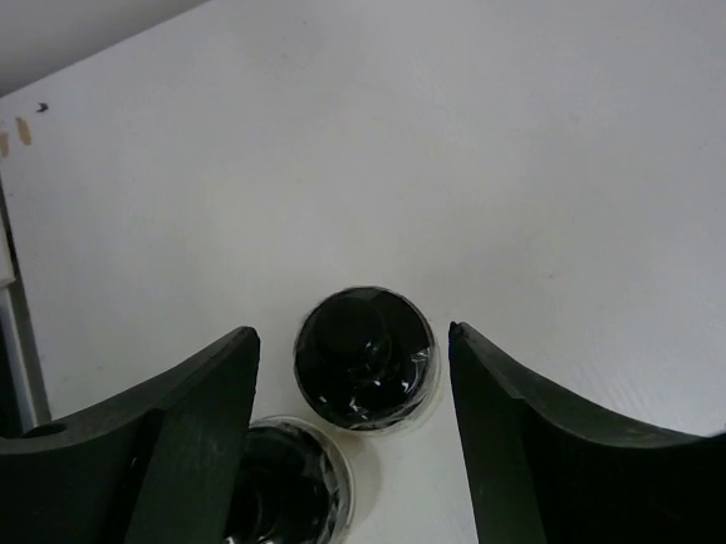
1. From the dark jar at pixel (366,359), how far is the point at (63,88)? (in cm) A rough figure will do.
That's roughly 39 cm.
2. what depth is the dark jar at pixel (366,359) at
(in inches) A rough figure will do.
7 in.
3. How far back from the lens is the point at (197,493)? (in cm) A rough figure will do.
I'd say 10 cm.
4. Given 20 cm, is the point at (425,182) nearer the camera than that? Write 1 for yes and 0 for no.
0
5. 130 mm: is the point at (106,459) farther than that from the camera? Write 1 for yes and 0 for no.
0
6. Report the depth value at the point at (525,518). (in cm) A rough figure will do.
That's 8 cm.
